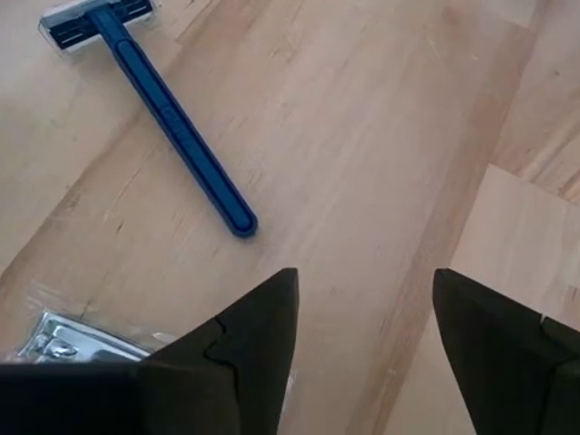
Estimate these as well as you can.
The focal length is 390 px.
**Seen from the wrist camera, if the arm fetches the razor seen at 86,19 and brings it back to the gripper's starting point, is the trip out a move to the left? Answer in JSON.**
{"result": "yes"}

**Suppose a detector swapped the horizontal pixel positions of the razor seen at 86,19 and the blue handle seen at 207,170, with x growing rightward. Would the x-value it gives the blue handle seen at 207,170 be too small or too large? Answer in JSON.**
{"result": "too small"}

